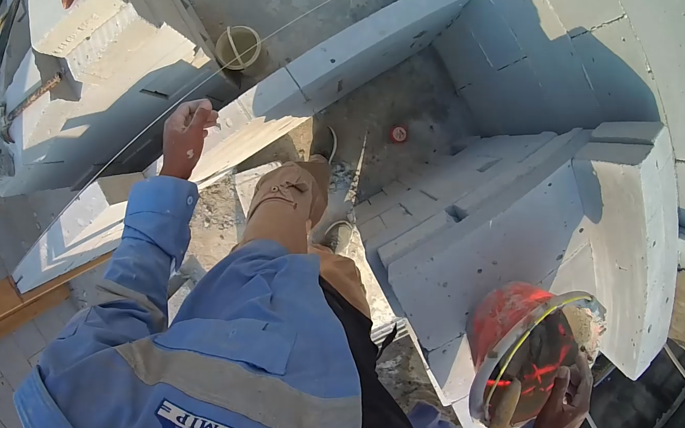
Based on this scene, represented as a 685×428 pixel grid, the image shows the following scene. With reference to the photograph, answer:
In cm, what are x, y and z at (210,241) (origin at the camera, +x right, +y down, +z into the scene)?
(-59.7, 13.1, 136.0)

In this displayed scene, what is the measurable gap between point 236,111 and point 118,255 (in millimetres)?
480

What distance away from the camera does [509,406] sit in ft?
1.353

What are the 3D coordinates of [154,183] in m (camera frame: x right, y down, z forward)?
(-0.273, -0.043, 0.406)

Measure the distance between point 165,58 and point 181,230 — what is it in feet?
1.675

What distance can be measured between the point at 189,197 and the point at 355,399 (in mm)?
366

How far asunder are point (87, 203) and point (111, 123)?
355 mm

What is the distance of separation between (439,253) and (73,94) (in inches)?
34.01

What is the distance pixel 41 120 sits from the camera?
43.2 centimetres

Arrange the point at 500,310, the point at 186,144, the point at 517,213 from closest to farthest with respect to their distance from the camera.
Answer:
1. the point at 186,144
2. the point at 500,310
3. the point at 517,213

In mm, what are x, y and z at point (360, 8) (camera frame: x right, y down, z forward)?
(112, -898, 1193)

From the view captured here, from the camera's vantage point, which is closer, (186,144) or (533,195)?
(186,144)

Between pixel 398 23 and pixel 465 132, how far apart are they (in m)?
0.723

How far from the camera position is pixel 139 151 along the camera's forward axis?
1.056 metres

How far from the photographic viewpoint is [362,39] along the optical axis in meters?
0.696

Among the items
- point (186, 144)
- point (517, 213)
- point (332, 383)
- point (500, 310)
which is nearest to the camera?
point (332, 383)

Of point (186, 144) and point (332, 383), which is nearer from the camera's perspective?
point (332, 383)

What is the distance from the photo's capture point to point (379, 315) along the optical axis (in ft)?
4.762

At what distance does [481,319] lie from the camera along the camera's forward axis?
1.693 feet

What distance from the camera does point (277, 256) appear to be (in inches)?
22.29

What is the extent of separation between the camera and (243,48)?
3.303ft

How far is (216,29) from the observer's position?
1.156 m

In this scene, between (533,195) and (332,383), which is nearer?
(332,383)
